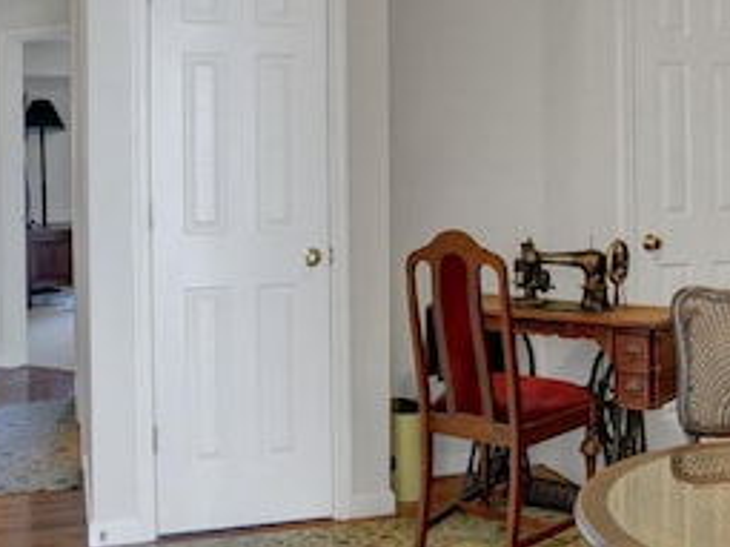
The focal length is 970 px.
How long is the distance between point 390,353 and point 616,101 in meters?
1.39

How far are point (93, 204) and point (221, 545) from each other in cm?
126

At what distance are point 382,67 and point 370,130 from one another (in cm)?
25

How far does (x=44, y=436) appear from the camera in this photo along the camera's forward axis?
4820 millimetres

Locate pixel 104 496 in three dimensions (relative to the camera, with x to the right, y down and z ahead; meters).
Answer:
(-0.91, 0.77, 3.48)

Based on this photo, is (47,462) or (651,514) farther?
(47,462)

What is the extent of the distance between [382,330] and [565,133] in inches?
46.9

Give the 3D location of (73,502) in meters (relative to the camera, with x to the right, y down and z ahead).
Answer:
(-1.14, 0.88, 3.92)

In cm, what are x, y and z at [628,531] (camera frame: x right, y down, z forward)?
(44, 43, 167)

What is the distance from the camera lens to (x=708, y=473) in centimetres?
200

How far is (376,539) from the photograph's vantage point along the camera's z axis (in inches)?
138

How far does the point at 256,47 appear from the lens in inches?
138

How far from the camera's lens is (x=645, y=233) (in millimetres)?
3992

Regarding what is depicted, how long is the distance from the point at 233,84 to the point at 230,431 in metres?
1.26

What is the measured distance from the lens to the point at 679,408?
262cm

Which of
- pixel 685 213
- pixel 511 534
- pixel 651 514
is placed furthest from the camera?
pixel 685 213

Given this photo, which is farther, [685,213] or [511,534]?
[685,213]

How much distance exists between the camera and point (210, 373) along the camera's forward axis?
356cm

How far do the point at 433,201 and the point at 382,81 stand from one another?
0.69m

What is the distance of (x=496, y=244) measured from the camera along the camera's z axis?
4.25 metres

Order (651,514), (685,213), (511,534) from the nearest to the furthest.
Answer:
(651,514), (511,534), (685,213)

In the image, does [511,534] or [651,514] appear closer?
[651,514]

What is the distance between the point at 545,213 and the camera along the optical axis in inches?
169
